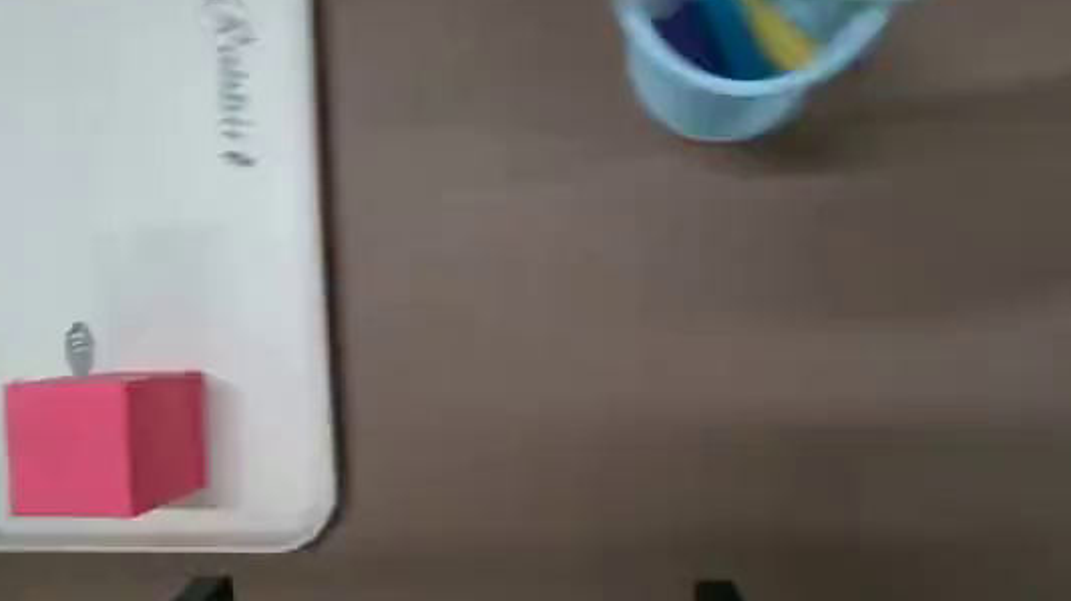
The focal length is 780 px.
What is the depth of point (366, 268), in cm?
37.8
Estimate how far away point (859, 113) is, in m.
0.339
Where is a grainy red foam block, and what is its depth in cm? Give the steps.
Pixel: (101, 447)
Opposite edges: (103, 374), (109, 515)
Size in pixels = √((109 - 103)² + (515 - 374)²) = 141 px
Actual size ≈ 6.1 cm
Depth = focal length · actual size / size in pixels = 780 · 6.1 / 141 = 33.7 cm
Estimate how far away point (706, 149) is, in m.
0.350
